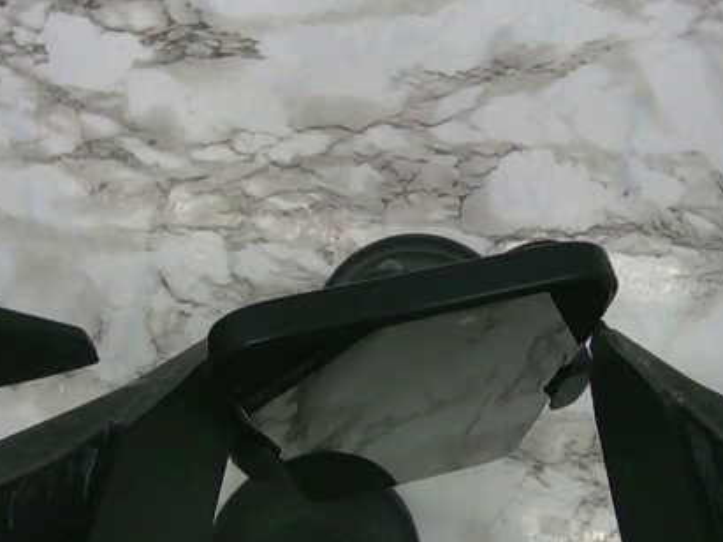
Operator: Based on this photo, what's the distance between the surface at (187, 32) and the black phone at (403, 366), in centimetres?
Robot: 32.6
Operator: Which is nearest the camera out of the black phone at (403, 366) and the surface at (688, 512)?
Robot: surface at (688, 512)
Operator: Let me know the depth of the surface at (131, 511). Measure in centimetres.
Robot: 10.2
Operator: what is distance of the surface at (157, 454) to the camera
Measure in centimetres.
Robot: 11.1
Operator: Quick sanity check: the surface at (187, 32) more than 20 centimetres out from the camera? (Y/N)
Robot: Y
